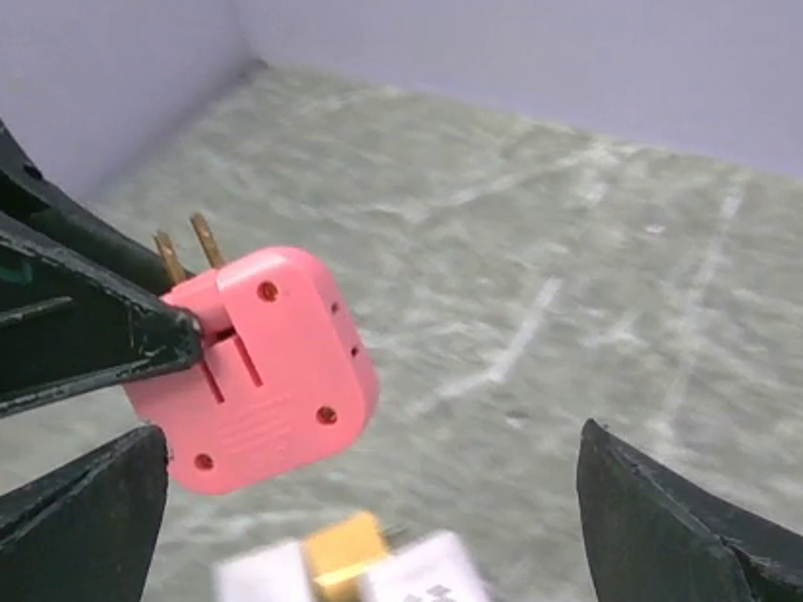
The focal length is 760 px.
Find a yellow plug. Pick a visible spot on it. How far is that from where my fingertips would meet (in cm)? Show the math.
Where the fingertips would meet: at (366, 447), depth ≈ 14.9 cm
Yellow plug: at (347, 548), depth ≈ 42.3 cm
Ahead = object depth − fingertip depth = 42.3 − 14.9 = 27.4 cm
Right of the fingertips ≈ -2.0 cm
Down from the fingertips ≈ 9.1 cm
Distance = √(ahead² + right² + down²) = √(27.4² + (-2.0)² + 9.1²) = 28.9 cm
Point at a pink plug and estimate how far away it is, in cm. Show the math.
Position in the image: (283, 393)
Opposite edges: (132, 400), (340, 301)
Size in pixels = √((340 − 132)² + (400 − 301)²) = 230 px
Real size ≈ 6.5 cm
Depth = focal length × real size ÷ size in pixels = 760 × 6.5 ÷ 230 = 21.5 cm
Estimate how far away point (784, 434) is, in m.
0.44
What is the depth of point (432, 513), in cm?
45.7
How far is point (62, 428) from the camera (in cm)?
57.0
